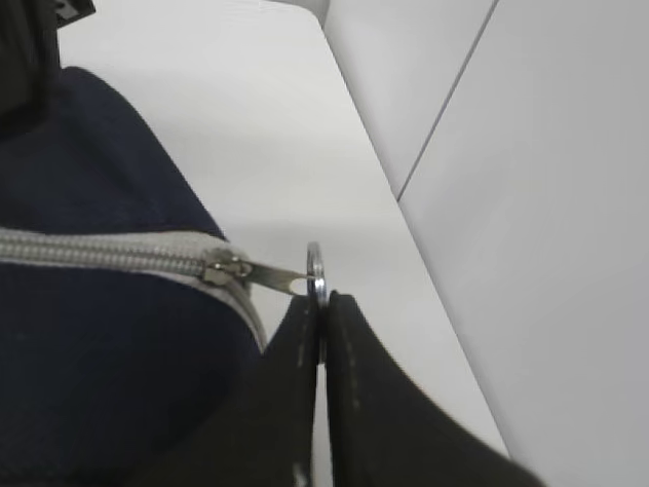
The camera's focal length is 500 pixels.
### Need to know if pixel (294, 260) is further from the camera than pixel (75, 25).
No

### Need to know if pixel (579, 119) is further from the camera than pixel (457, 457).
Yes

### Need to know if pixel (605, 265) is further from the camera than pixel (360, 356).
Yes

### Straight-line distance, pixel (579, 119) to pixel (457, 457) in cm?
28.3 cm

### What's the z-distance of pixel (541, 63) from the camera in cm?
32.3 cm

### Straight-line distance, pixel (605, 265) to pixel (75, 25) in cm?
58.6 cm

